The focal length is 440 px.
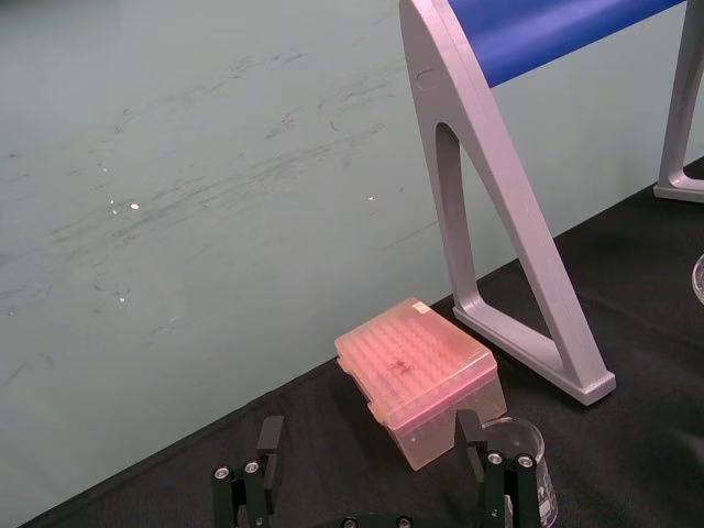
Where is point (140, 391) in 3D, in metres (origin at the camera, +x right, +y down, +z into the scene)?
(-0.342, 0.202, 0.689)

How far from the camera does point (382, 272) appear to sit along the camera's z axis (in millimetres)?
747

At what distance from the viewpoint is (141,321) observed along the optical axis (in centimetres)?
65.6

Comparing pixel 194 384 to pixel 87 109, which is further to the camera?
pixel 194 384

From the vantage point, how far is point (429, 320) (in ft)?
1.08

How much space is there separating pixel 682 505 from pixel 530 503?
12.2cm

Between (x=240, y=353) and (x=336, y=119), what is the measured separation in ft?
1.32

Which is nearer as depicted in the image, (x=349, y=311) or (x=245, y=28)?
(x=245, y=28)

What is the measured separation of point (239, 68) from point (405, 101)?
25.0 cm

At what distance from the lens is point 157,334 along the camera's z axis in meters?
0.67

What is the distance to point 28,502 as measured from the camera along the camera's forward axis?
2.276 ft

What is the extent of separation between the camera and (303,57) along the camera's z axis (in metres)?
0.61

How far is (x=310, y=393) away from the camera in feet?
1.35

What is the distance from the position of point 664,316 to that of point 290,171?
0.50 meters

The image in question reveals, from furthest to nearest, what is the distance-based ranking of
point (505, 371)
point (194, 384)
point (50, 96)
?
point (194, 384), point (50, 96), point (505, 371)

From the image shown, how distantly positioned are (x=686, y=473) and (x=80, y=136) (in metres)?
0.68

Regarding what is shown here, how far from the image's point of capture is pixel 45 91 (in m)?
0.54

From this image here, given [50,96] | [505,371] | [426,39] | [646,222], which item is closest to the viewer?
[426,39]

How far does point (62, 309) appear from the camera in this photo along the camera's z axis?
61.7 cm

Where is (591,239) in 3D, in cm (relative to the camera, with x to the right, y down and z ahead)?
(22.8, -2.4, 42.0)

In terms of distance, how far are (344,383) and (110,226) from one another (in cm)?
41.8

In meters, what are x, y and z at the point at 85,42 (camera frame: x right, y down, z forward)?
(-0.336, -0.276, 0.536)

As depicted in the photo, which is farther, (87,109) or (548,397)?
(87,109)
